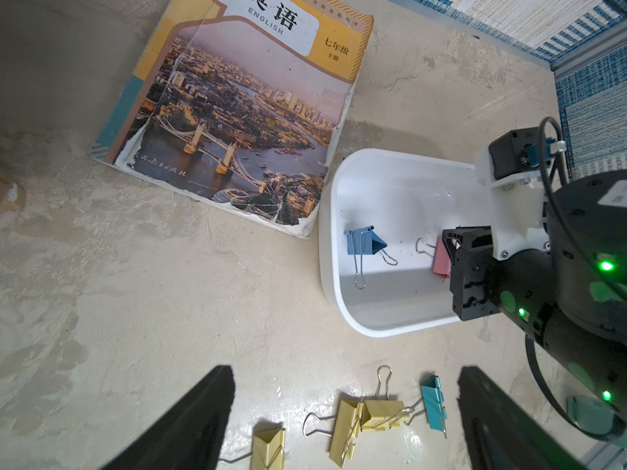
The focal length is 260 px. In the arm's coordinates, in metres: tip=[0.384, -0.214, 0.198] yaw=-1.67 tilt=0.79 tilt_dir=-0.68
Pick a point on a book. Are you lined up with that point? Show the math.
Book: pixel (223, 125)
Where the gripper would land if lowered straight down: (257, 316)
Gap right in the picture ≈ -0.041 m
Gap up in the picture ≈ 0.160 m
Picture right, in the arm's axes = (cos(yaw), sin(yaw)) = (cos(-1.67), sin(-1.67)) = (-0.099, -0.995)
Picture up, in the arm's axes = (-sin(yaw), cos(yaw)) = (0.995, -0.099)
Move = gap right × picture right + gap up × picture up = -0.041 × (-0.099, -0.995) + 0.160 × (0.995, -0.099) = (0.163, 0.025) m
Goal = tip + move = (0.384, -0.214) + (0.163, 0.025) = (0.547, -0.189) m
Length of the move = √(0.163² + 0.025²) = 0.165 m
Lined up (within 0.02 m)? 0.165 ≥ 0.02, so no
